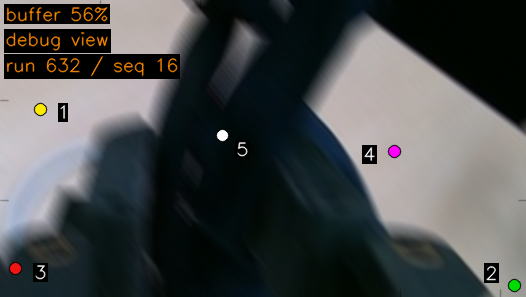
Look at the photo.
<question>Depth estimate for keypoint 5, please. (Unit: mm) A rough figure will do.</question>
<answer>That's 96mm.</answer>
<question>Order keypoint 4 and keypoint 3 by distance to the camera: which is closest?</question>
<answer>It looks like keypoint 3 is nearer.</answer>
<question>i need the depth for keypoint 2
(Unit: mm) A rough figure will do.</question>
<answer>Its depth is about 383mm.</answer>
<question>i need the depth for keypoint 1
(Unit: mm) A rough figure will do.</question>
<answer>I'd say 299mm.</answer>
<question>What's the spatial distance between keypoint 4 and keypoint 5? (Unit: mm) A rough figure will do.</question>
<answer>The distance is about 349mm.</answer>
